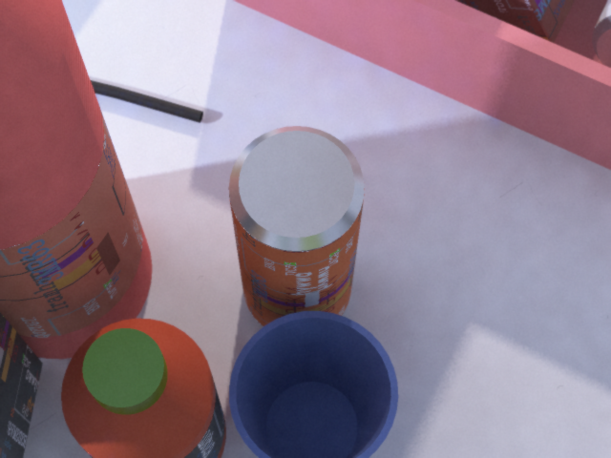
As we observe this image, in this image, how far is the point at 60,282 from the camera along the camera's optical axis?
18.71 inches

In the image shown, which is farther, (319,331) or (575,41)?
(575,41)

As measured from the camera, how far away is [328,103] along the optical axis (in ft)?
2.031

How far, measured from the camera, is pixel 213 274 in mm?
585

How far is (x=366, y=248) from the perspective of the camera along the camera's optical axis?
591mm

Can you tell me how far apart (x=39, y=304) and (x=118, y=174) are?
6.5 cm

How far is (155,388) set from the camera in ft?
1.419

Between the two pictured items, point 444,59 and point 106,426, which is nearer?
point 106,426

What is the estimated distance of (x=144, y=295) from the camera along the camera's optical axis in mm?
574

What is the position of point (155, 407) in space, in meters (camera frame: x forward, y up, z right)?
(0.448, -0.068, -0.057)

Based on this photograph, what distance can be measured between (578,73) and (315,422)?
0.665ft

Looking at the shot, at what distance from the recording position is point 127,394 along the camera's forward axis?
43.2cm

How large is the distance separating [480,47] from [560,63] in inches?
1.60

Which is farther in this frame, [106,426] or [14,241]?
[106,426]

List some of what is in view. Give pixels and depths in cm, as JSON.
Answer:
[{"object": "can", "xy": [296, 221], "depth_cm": 45.2}]

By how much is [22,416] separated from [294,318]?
0.142 m

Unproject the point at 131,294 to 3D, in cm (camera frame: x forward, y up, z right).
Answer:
(55.0, -3.0, -8.1)

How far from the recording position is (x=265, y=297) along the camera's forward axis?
520 millimetres
